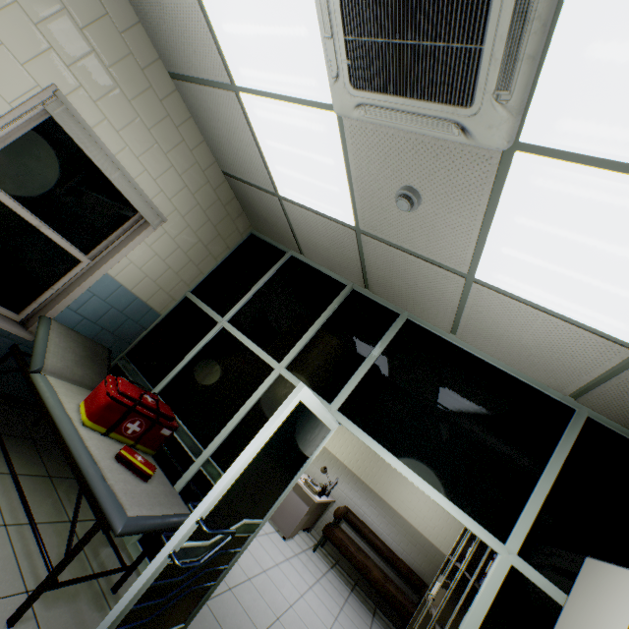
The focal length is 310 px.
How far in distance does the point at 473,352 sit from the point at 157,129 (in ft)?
12.0

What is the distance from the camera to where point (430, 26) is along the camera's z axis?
1.21 meters

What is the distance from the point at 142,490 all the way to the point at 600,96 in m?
3.14

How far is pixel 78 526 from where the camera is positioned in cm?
256

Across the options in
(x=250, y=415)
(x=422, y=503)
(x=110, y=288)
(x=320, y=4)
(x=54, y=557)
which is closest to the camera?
(x=320, y=4)

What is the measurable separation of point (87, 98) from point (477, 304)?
3496mm

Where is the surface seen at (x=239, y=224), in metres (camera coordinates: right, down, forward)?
(-1.02, -1.22, 4.27)

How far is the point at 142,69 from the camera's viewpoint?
8.88 ft

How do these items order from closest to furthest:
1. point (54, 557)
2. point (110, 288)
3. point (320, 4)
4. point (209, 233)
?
1. point (320, 4)
2. point (54, 557)
3. point (110, 288)
4. point (209, 233)

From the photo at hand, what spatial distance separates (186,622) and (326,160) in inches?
143

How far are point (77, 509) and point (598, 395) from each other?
3577mm

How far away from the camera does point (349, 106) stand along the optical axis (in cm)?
173

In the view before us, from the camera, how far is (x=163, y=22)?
2338 mm

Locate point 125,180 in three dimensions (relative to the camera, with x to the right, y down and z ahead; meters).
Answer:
(-1.78, -1.26, 2.95)

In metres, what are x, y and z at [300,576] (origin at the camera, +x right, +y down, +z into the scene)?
(-0.22, 4.00, 4.80)

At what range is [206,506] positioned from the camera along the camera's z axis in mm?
1893

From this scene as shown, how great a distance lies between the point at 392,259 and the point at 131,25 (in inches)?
112

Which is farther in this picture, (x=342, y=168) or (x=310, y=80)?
(x=342, y=168)

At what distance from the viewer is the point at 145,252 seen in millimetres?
3492

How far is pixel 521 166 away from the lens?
144 cm

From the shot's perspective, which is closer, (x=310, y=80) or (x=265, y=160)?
(x=310, y=80)

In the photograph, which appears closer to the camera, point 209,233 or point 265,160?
point 265,160

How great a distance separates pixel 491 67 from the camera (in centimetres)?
118
